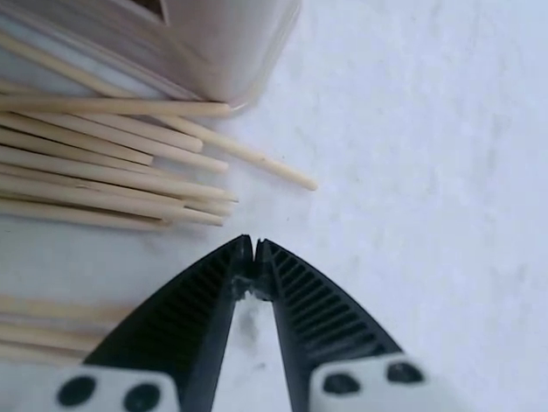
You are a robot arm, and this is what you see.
1. What's farther from the viewpoint: point (x=100, y=309) or point (x=383, y=196)?
point (x=383, y=196)
2. Please report the distance between the lens and point (x=138, y=334). I need it in centimeters. No need to be exact. Digits only.
9
3. How far would I have to move to get from point (x=138, y=334) to point (x=233, y=396) in a straight line? I need it in centimeters. No need to be exact. Digits only.
9
